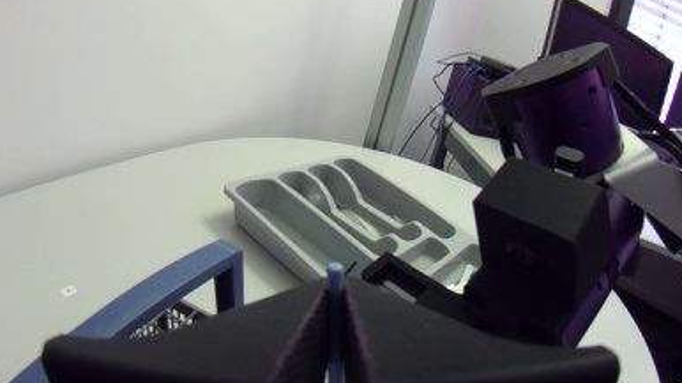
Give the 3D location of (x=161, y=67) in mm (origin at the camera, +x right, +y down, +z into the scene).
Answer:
(-336, -230, 672)

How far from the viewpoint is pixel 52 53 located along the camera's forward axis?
483 millimetres

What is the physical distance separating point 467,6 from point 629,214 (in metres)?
1.73

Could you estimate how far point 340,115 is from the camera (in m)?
1.22

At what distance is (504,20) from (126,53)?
5.954 feet

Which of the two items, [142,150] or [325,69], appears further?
[325,69]

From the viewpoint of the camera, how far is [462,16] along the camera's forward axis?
161.9 cm

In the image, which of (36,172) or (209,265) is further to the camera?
(36,172)

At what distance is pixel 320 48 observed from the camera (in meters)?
1.00

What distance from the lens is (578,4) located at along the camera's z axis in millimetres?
937

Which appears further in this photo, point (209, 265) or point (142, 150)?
point (142, 150)

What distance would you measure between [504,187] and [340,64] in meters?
1.03

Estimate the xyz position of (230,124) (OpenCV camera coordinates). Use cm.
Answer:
(-25.3, -15.3, 88.4)

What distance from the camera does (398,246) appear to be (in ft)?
1.82

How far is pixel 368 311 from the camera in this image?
0.250 ft

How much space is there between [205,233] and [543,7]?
6.279 feet

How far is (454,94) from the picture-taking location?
135.7cm
